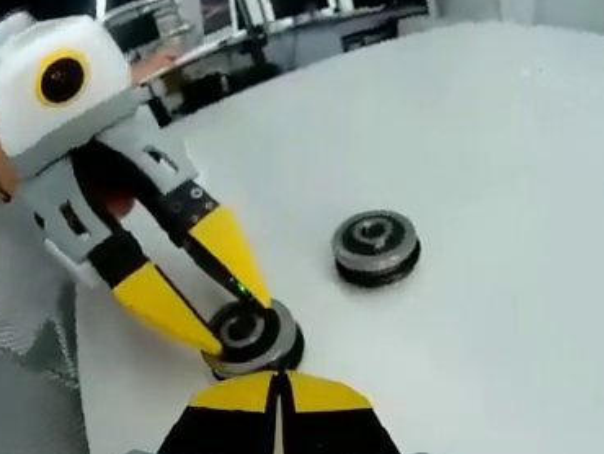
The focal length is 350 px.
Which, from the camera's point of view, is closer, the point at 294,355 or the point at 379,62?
the point at 294,355

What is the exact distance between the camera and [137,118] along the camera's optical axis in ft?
0.544

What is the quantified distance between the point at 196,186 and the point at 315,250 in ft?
0.262

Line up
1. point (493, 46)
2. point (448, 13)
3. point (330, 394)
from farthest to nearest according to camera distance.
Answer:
point (448, 13), point (493, 46), point (330, 394)

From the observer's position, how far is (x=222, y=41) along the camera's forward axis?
2.159 ft

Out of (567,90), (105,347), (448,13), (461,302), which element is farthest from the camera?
(448,13)

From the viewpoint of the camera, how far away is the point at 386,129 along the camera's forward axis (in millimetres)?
314

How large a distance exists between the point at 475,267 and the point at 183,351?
0.151 metres

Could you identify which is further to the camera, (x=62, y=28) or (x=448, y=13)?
(x=448, y=13)

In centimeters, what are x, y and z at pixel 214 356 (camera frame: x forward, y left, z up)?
(13.1, 3.5, -5.3)

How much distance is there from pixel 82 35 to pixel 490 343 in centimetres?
21.9

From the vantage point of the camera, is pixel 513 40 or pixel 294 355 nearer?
pixel 294 355

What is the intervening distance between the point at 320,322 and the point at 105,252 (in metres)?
0.100

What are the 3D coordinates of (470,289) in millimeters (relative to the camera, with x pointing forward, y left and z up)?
(145, -79, -30)

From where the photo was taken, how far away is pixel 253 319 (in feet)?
0.458

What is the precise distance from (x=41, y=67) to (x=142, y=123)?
0.067m

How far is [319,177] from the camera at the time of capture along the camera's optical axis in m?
0.269

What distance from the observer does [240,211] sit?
258mm

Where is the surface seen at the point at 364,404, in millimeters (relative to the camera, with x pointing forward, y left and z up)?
(85, -18, -48)

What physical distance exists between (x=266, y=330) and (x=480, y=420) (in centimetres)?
9.1

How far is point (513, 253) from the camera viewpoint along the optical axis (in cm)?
15.3

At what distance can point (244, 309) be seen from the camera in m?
0.146

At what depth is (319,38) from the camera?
80.80 inches
